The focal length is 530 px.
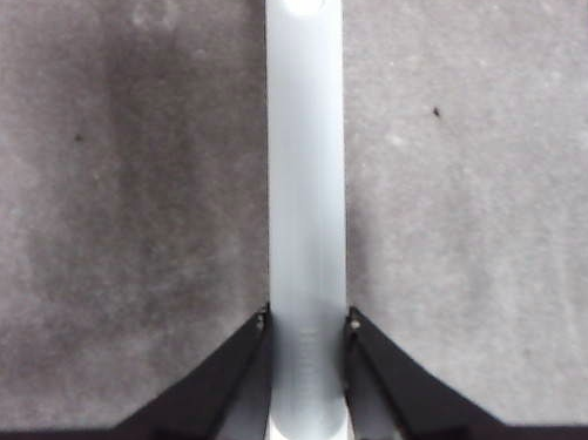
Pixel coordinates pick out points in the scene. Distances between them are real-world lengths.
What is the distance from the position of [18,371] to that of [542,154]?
18.6 cm

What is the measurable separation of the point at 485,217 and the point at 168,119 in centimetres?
11.3

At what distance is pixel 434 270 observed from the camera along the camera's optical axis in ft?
0.59

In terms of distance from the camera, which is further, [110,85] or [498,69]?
[498,69]

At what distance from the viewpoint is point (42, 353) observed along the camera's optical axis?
0.14 meters

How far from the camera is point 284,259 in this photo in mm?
121

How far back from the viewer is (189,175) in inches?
6.40

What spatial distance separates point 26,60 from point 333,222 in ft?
0.34

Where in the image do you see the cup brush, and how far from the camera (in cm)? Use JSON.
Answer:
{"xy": [305, 171], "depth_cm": 11.9}

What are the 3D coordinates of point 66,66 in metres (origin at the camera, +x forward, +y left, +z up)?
(0.159, 0.067, 0.045)

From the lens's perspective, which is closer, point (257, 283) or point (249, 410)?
point (249, 410)

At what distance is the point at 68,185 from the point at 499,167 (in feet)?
0.47

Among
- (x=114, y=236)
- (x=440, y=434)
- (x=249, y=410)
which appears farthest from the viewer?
(x=114, y=236)

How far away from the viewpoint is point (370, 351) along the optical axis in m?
0.10

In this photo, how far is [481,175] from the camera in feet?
0.62

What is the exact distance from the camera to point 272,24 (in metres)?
0.12

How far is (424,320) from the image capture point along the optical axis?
0.17 metres

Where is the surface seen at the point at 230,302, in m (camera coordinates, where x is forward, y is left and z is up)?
(0.159, 0.019, -0.025)
